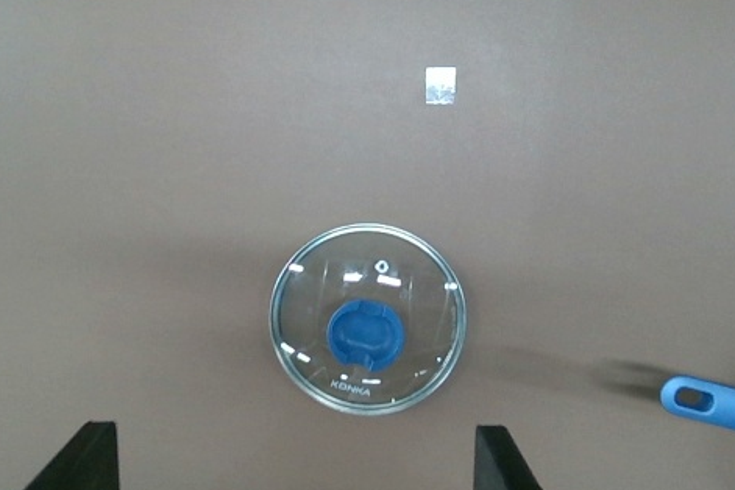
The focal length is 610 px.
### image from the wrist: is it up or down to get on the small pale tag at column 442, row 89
up

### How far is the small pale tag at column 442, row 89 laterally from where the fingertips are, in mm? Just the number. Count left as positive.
-98

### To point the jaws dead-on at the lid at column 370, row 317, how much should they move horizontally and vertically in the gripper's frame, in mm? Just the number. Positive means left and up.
-37, -58

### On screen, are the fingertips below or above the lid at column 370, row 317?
below

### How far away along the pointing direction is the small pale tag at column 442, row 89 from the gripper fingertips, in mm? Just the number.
357

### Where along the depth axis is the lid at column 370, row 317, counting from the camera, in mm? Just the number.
504

